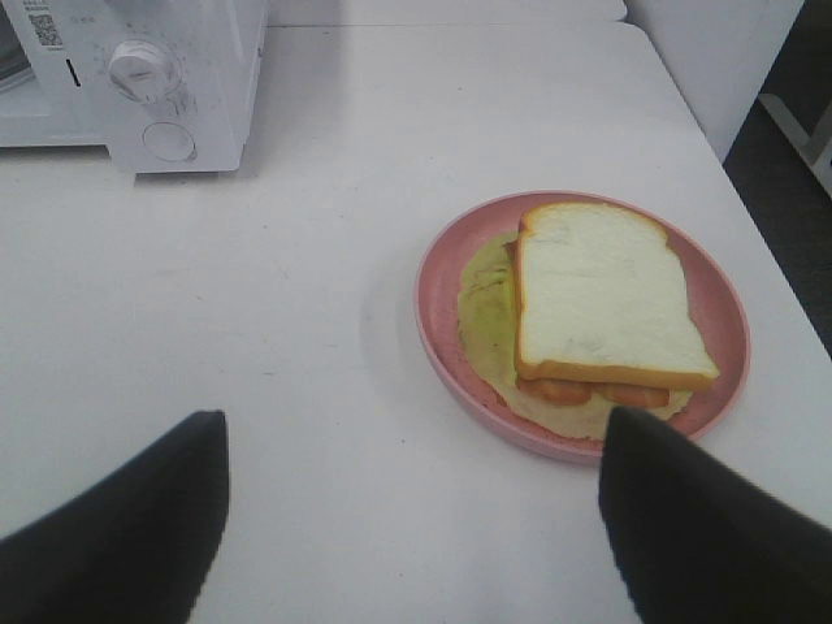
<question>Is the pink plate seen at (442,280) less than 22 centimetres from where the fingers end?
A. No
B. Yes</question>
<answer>A</answer>
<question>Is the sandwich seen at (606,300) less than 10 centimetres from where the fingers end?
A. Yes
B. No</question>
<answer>B</answer>
